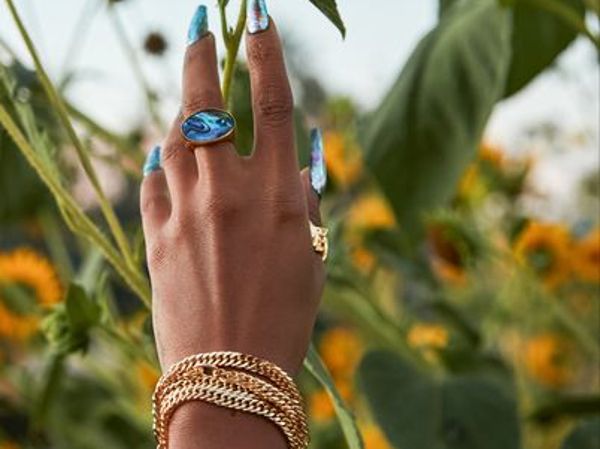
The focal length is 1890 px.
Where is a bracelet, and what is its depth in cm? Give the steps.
Location: (236, 396)
Endpoints: (158, 381), (306, 419)
Size in pixels = √((306 - 158)² + (419 - 381)²) = 153 px
Physical size ≈ 7.3 cm
Distance from the camera = focal length × physical size / size in pixels = 1890 × 7.3 / 153 = 90.2 cm
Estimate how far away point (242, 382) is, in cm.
89.4
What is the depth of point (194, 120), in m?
0.961
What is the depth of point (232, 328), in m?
0.912
